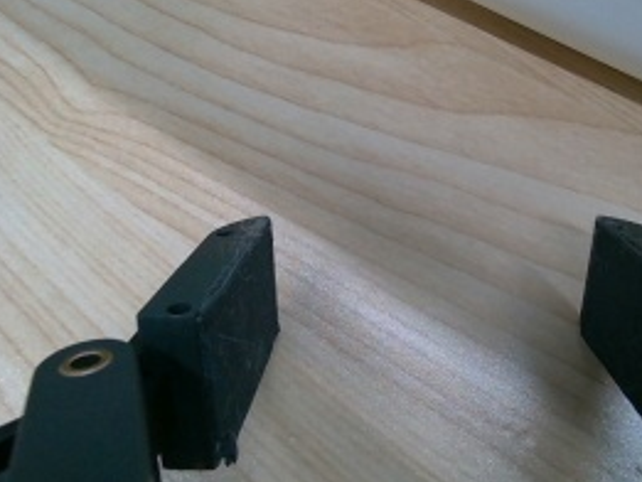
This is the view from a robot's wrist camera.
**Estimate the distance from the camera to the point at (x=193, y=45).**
14.9 centimeters.

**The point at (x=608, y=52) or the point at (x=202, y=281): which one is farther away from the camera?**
The point at (x=608, y=52).

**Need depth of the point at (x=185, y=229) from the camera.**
12.1 centimeters.

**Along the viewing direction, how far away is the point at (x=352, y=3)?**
15.1 centimeters.

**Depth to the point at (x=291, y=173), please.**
12.5 centimeters.

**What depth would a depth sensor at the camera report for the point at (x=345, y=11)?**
15.0 centimeters.

